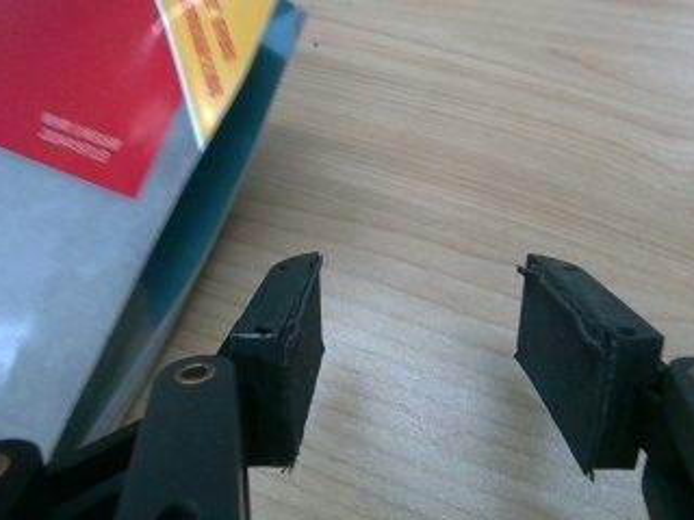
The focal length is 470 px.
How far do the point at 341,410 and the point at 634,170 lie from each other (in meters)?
0.116

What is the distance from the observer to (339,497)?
110 mm

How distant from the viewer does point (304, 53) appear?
190 mm

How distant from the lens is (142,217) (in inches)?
4.14

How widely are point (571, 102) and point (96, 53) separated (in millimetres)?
144

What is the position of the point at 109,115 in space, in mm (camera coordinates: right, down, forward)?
(-51, -31, 105)

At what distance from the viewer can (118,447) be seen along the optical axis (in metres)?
0.065

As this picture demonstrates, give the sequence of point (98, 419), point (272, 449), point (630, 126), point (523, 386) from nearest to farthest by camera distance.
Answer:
point (272, 449) → point (98, 419) → point (523, 386) → point (630, 126)

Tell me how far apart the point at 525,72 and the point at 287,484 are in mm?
157

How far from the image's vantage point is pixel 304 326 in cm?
8.0

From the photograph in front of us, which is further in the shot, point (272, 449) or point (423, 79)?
point (423, 79)

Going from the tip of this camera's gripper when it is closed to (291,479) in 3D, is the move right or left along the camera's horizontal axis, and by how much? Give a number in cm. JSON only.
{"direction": "left", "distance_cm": 3.0}

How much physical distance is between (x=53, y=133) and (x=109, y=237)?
0.083 feet

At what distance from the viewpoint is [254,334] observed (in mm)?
70

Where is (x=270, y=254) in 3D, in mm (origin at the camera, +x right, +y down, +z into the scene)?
(-23, -2, 145)

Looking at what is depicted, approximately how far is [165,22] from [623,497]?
0.479ft

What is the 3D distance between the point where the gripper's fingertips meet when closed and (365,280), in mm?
27

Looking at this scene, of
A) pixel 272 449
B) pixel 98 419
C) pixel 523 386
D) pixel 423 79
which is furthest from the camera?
pixel 423 79

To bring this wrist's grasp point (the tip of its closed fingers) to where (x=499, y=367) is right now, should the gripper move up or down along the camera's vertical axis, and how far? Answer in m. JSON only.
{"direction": "down", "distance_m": 0.021}

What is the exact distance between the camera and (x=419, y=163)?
0.508 feet

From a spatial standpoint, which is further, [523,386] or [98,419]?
[523,386]

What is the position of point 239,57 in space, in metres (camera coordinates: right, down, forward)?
(-0.023, -0.045, 0.105)

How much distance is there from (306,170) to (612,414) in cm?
11.8

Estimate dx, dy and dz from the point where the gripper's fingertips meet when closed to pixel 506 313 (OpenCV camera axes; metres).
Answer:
(0.026, 0.008, 0.014)

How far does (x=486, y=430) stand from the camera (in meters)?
0.112

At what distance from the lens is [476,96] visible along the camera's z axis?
16.7cm

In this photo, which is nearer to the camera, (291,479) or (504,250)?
(291,479)
